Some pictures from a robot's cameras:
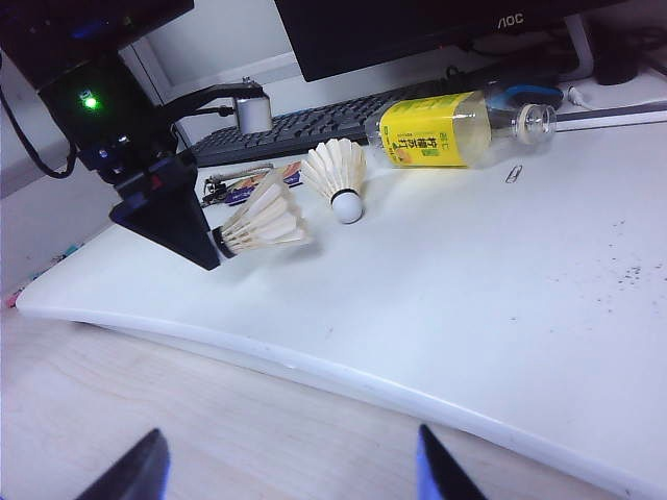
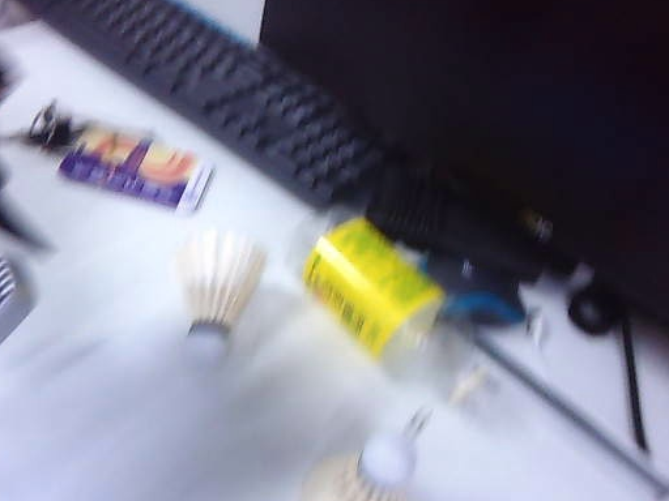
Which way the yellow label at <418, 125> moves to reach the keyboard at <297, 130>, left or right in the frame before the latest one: left.
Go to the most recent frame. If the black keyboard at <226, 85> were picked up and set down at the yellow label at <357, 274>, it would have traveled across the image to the right.
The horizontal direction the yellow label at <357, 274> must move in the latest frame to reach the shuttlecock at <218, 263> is left.
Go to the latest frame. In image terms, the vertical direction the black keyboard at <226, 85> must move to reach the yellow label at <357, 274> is down.
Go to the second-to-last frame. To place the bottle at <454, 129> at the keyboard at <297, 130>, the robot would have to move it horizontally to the left in the image.
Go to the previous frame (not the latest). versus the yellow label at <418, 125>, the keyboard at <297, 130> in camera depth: farther
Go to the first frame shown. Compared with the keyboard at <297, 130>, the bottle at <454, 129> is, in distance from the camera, closer.
